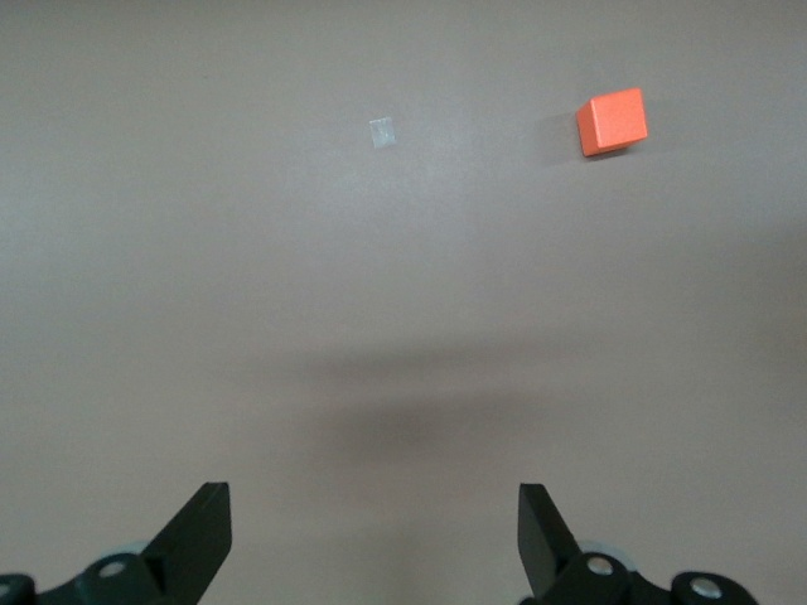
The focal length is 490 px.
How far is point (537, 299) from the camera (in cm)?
54.8
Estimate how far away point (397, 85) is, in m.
0.527
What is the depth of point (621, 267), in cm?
53.9
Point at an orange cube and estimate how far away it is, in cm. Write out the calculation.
Position in the image: (612, 122)
Edges: (606, 95), (618, 149)
Size in pixels = √((618 - 606)² + (149 - 95)²) = 55 px
Actual size ≈ 5.4 cm
Distance = focal length · actual size / size in pixels = 490 · 5.4 / 55 = 48.1 cm
